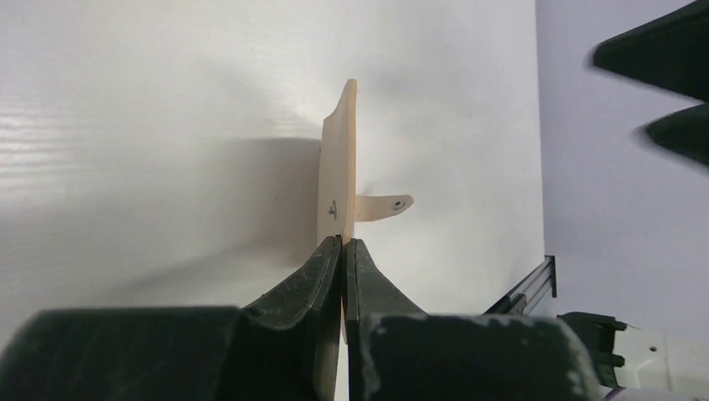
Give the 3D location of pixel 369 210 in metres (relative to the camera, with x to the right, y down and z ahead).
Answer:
(0.008, 0.004, 0.300)

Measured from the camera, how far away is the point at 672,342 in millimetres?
406

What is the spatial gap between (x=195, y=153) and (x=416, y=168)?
229 mm

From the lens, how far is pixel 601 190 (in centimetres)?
69.3

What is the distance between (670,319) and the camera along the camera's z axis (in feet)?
2.15

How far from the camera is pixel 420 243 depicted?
376mm

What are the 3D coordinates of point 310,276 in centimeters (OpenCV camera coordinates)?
(-1.3, 2.0, 10.0)

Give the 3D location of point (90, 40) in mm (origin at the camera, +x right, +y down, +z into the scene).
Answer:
(-122, -75, 163)

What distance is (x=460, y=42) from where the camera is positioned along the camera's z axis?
0.45 metres

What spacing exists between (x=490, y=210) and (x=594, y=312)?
421 mm

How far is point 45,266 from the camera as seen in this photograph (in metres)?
0.15

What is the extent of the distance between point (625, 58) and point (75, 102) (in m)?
0.28

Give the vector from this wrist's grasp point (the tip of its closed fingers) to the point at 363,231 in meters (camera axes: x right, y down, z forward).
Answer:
(0.008, 0.006, 0.157)

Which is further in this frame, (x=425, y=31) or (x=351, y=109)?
(x=425, y=31)

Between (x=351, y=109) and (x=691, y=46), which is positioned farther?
(x=691, y=46)

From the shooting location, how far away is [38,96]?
14.9cm

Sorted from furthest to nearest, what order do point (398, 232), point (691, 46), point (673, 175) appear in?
point (673, 175) > point (398, 232) > point (691, 46)

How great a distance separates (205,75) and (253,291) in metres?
0.13

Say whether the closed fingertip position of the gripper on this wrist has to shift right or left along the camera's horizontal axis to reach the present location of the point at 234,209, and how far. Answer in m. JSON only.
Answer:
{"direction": "left", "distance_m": 0.070}

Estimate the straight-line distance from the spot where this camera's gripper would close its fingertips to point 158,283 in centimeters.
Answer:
10.7

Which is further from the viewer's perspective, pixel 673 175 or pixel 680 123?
pixel 673 175

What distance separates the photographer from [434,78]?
15.70 inches

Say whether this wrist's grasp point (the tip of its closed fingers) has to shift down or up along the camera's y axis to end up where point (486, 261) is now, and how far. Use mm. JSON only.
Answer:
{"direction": "down", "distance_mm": 63}

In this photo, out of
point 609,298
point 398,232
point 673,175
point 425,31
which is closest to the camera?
point 398,232

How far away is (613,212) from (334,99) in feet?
2.15

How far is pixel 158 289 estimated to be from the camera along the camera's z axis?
0.18 m

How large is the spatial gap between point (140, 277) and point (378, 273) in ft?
0.45
